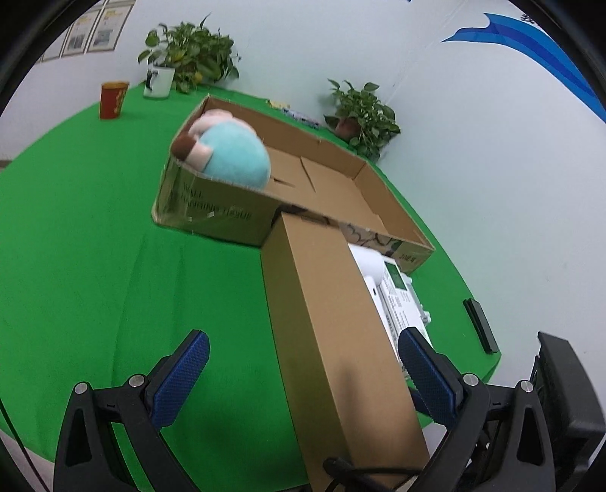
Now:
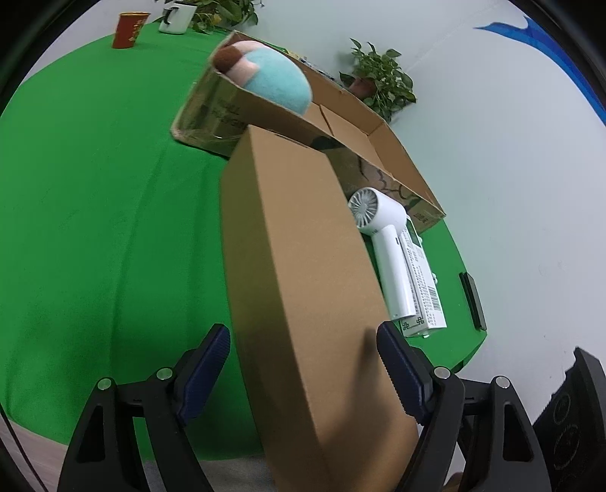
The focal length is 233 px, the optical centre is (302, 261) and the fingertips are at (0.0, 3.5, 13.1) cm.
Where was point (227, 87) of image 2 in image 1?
[187, 174]
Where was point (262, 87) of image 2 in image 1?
[219, 168]
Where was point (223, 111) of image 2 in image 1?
[189, 195]
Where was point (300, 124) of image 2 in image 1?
[260, 197]
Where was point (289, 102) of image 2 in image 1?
[248, 177]
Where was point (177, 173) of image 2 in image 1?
[160, 255]
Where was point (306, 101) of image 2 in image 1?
[265, 172]
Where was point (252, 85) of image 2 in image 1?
[210, 168]
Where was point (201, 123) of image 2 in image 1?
[174, 207]
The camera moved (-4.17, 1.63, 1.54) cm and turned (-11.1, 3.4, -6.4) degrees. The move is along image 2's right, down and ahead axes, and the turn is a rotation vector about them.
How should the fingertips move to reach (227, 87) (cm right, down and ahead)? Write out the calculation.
In image 1: (187, 174)
Lens distortion: noticeable, but triangulation still works here
Without the rotation = (187, 174) rotated by (11.1, -3.4, 6.4) degrees = (170, 98)
Parallax in x = 170 - 227 = -57 px
Pixels from centre = 170 - 302 = -132 px
Depth = (focal length * move right - pixels from centre * move ahead) / parallax = (233 * (-4.17) - (-132) * 1.54) / (-57) = (-971.61 - (-203.28)) / (-57) = -768.33 / (-57) = 13.5 cm
Right of the camera ~ -5.8 cm
Down from the camera ~ -13.4 cm
From the fingertips = (right, down, depth) - fingertips = (-5.8, -13.4, 13.5) - (0.0, 3.5, 13.1) = (-5.8, -16.9, 0.4) cm
Between the fingers? no
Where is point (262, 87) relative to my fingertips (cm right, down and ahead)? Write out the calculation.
In image 1: (219, 168)
Lens distortion: noticeable, but triangulation still works here
Without the rotation = (219, 168) rotated by (11.1, -3.4, 6.4) degrees = (208, 96)
Parallax in x = 208 - 262 = -54 px
Pixels from centre = 208 - 302 = -94 px
Depth = (focal length * move right - pixels from centre * move ahead) / parallax = (233 * (-4.17) - (-94) * 1.54) / (-54) = (-971.61 - (-144.76)) / (-54) = -826.85 / (-54) = 15.3 cm
Right of the camera ~ -3.4 cm
Down from the camera ~ -14.6 cm
From the fingertips = (right, down, depth) - fingertips = (-3.4, -14.6, 15.3) - (0.0, 3.5, 13.1) = (-3.4, -18.1, 2.2) cm
Between the fingers? no
